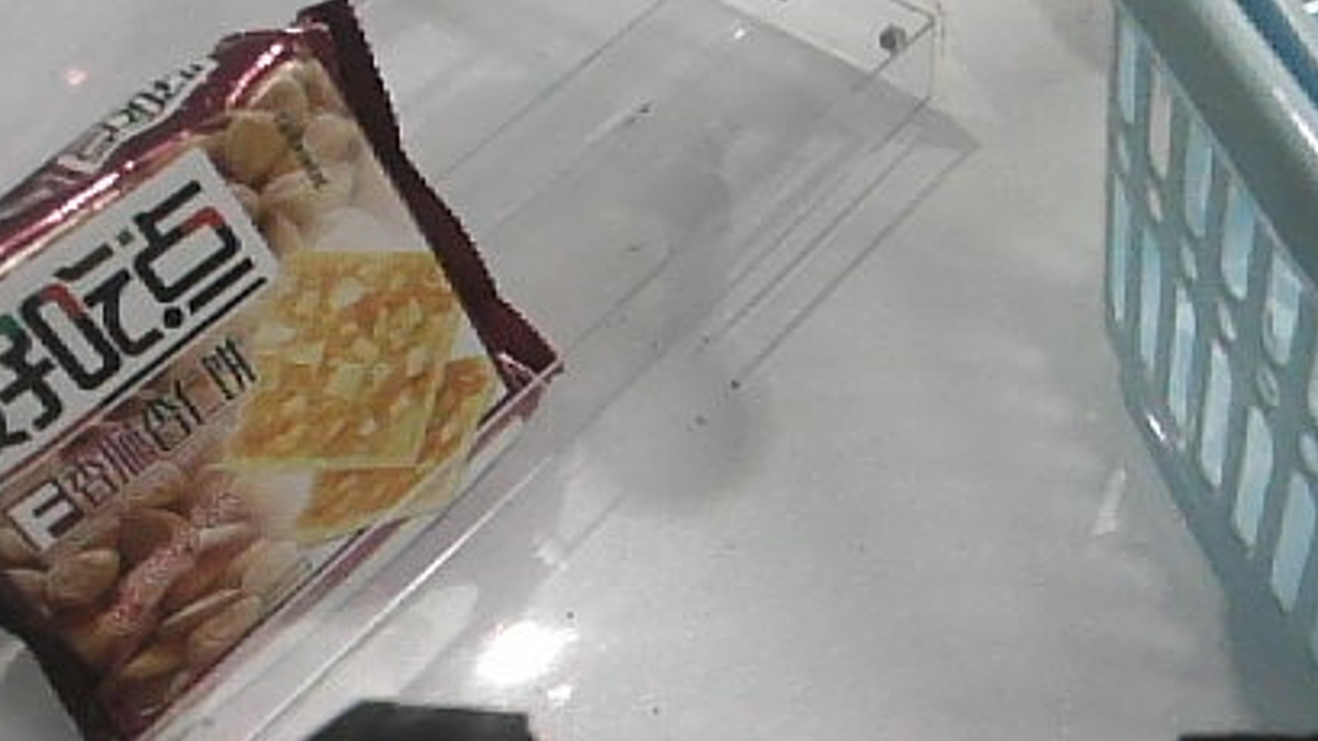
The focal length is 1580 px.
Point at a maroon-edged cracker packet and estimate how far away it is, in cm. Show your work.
Location: (214, 349)
Endpoints: (43, 167), (330, 572)
Size in pixels = sqrt((330 - 43)**2 + (572 - 167)**2) = 496 px
Real size ~ 11.3 cm
Depth = focal length * real size / size in pixels = 1580 * 11.3 / 496 = 36.0 cm
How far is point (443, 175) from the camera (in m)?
0.508
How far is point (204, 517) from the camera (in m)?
0.360
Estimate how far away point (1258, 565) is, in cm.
38.1
